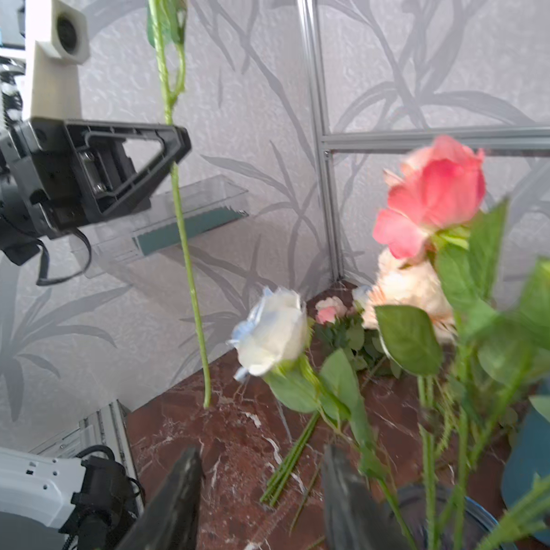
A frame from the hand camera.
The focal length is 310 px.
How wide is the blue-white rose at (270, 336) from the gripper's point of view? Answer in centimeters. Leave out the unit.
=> 5.9
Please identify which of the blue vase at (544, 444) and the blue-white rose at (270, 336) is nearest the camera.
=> blue-white rose
